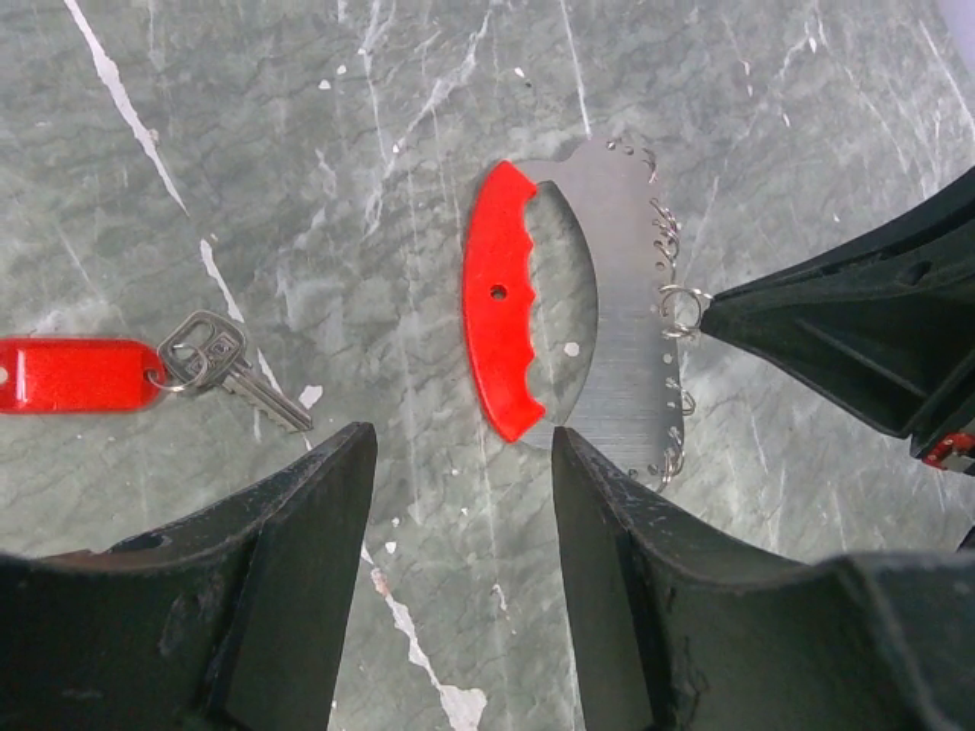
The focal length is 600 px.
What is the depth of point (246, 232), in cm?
20.7
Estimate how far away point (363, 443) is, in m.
0.13
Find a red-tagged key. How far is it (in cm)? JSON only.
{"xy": [49, 373], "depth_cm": 17.1}
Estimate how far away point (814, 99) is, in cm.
37.6
